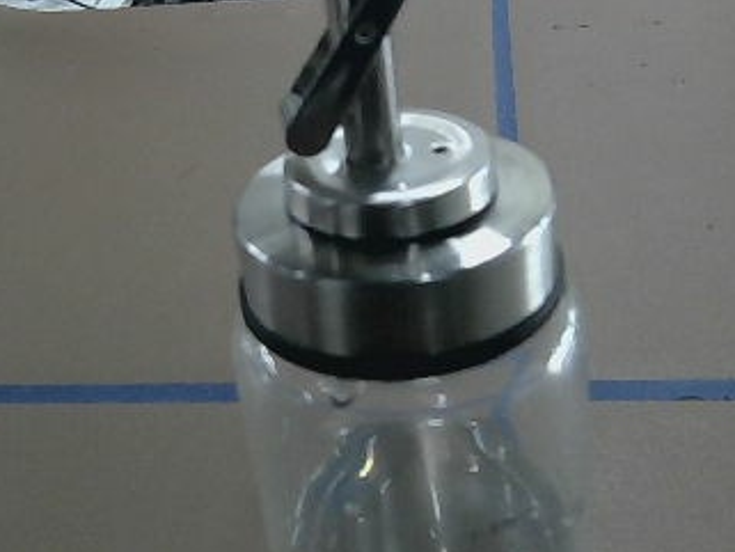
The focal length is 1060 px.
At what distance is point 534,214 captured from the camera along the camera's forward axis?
159 millimetres

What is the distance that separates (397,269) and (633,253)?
1.004 ft

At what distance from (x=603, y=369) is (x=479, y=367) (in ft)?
0.772

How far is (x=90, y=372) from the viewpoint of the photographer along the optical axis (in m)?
0.399

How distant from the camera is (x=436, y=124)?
6.63 inches

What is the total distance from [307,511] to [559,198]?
326 mm

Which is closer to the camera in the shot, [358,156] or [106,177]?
[358,156]

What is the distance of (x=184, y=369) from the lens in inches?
15.56

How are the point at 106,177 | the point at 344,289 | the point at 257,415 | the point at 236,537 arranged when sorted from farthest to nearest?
the point at 106,177 > the point at 236,537 > the point at 257,415 > the point at 344,289

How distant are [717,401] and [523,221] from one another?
0.232 metres

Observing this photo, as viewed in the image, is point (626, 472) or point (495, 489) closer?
point (495, 489)

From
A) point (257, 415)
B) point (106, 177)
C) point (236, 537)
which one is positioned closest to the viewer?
point (257, 415)

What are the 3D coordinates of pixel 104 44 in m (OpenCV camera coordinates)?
(-0.169, -0.148, 0.666)

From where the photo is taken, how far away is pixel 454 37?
633mm

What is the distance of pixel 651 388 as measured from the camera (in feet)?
1.214

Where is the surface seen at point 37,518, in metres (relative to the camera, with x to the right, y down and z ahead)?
(-0.106, 0.078, 0.340)

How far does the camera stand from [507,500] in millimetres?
168

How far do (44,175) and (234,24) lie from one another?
20.3 cm

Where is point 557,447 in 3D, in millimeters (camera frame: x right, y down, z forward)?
(30, 27, 171)

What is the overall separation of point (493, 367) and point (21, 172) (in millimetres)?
430

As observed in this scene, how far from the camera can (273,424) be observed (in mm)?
168

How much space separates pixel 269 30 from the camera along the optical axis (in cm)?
66.2

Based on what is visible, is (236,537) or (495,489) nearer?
(495,489)
